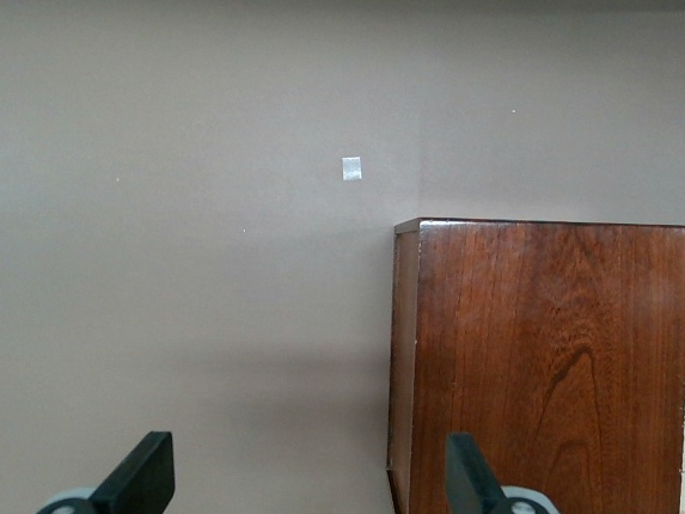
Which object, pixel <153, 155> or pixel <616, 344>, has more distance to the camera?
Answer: Pixel <153, 155>.
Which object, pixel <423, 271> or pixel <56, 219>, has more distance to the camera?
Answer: Pixel <56, 219>.
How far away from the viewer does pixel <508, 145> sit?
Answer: ~62.4 cm.
